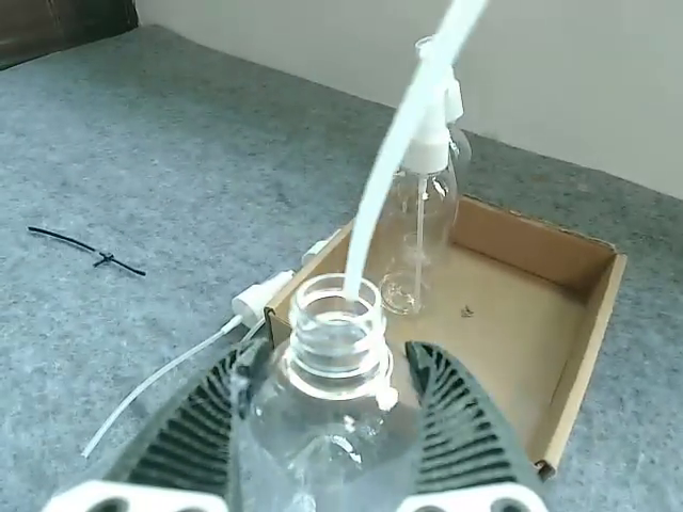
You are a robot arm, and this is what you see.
what depth is the spot at (356,195) at
No need to be exact.
Answer: 39 centimeters
Tell me the distance from the viewpoint to the spot at (424,214). No need to be exact.
Answer: 26 centimeters
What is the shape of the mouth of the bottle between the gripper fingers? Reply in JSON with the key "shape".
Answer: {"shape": "round"}
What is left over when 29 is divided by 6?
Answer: 5
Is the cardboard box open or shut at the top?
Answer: Open at the top
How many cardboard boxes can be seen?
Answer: There is one cardboard box.
Between the open bottle at (326,428) and the spot at (15,398), what's closest to the camera?
Answer: the open bottle at (326,428)
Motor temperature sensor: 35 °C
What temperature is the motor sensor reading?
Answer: 35 °C
